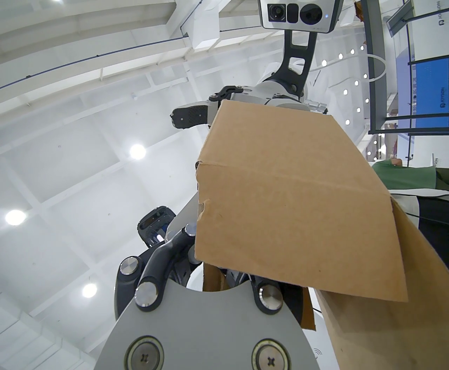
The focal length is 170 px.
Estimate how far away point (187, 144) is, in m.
3.324
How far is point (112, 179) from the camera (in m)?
2.931
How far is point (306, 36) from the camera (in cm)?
16.1
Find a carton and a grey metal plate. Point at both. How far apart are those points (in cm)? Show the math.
Carton: pixel (293, 206), depth ~ 5.9 cm
Grey metal plate: pixel (200, 329), depth ~ 5.0 cm
Offset across the image ~ 4.8 cm
Depth offset = 5.9 - 5.0 = 0.9 cm
Straight-line distance = sqrt(offset across the image**2 + depth offset**2) = sqrt(4.8**2 + 0.9**2) = 4.9 cm
